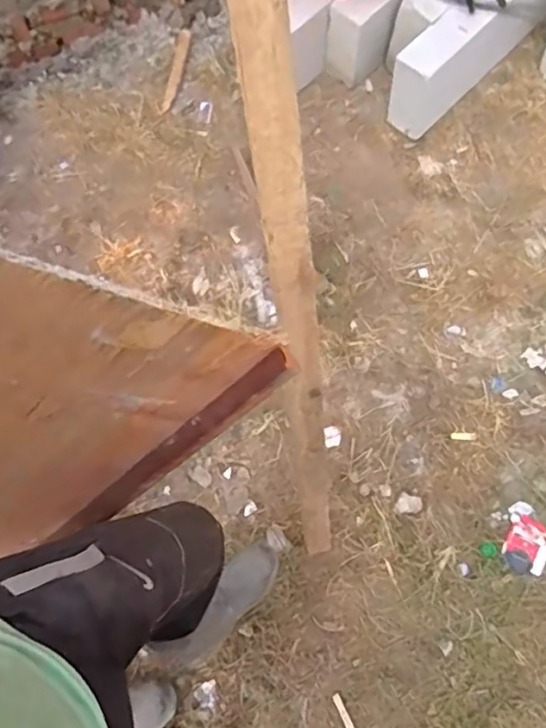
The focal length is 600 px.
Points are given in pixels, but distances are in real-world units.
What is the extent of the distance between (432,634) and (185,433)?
0.80 meters

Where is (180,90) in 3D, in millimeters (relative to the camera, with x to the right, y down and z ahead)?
(-244, -718, 1659)

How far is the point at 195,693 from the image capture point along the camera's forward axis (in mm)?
1159

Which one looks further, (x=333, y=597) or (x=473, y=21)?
(x=473, y=21)

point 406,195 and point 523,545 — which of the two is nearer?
point 523,545

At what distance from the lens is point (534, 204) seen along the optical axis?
150.8cm

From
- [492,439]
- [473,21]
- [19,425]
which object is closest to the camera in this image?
[19,425]

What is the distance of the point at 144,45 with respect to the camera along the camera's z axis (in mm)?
1716

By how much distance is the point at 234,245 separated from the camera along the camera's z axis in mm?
1504

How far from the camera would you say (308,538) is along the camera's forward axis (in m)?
1.24

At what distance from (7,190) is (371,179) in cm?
91.7

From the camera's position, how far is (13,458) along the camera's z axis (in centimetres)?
58.8

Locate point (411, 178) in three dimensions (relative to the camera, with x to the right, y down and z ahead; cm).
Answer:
(34.9, -46.3, 155.4)

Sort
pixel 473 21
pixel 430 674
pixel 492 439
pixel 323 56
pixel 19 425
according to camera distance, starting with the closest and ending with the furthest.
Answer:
pixel 19 425
pixel 430 674
pixel 492 439
pixel 473 21
pixel 323 56

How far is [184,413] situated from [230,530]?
0.70m

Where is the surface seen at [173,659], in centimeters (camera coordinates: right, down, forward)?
(-20.2, 60.2, 117.4)

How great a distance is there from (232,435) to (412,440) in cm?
40.1

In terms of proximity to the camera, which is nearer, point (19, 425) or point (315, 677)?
point (19, 425)

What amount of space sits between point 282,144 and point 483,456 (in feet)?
2.83

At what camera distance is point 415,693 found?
1.12 meters

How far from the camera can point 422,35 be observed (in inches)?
57.97

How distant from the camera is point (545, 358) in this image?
1.35 m

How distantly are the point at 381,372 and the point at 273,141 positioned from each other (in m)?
0.77
